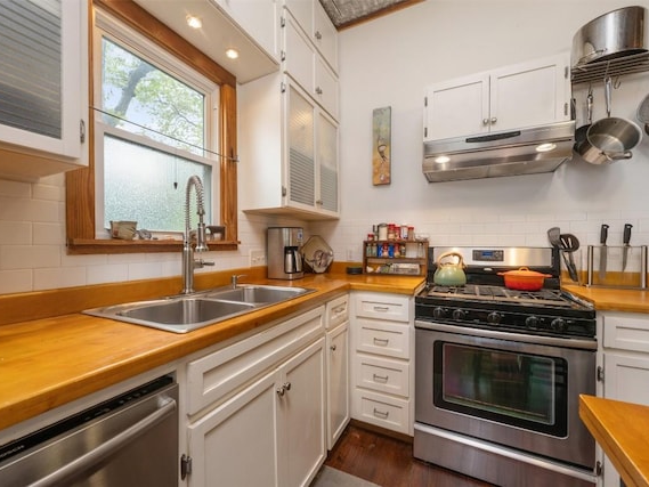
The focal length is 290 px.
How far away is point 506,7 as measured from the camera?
213cm

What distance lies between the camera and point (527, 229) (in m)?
2.09

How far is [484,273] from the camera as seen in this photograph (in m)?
2.10

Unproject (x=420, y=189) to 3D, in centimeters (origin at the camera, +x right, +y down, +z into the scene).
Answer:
(75, -43, 237)

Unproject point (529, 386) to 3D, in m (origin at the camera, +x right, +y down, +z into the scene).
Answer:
(1.00, 0.70, 1.48)

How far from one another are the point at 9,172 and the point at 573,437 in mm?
2451

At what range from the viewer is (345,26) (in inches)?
102

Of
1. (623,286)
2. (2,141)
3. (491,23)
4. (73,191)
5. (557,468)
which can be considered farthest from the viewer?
(491,23)

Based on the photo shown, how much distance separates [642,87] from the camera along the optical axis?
1.85 meters

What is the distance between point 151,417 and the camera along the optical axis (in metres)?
0.65

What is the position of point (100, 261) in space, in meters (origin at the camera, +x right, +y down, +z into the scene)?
(-0.90, 0.07, 1.15)

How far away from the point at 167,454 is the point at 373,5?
10.1ft

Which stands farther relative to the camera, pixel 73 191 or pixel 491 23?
pixel 491 23

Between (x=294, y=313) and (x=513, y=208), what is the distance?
1.77 m

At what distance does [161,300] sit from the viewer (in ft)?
4.17

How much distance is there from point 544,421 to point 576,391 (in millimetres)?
207

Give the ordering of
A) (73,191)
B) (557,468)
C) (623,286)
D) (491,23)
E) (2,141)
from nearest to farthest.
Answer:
(2,141)
(73,191)
(557,468)
(623,286)
(491,23)

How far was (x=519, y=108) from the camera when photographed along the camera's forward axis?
1777 mm

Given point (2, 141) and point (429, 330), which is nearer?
point (2, 141)

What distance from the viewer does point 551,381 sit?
56.8 inches

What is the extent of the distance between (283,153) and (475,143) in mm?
1171

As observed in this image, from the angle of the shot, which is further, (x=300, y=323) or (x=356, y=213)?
(x=356, y=213)

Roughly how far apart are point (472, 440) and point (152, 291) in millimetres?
1758
